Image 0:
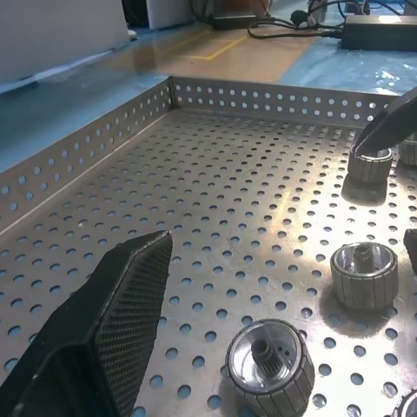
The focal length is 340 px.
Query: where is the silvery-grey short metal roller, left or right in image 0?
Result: right
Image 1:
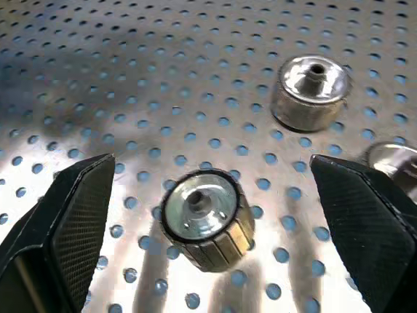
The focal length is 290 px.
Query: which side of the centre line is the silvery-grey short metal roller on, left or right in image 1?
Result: right
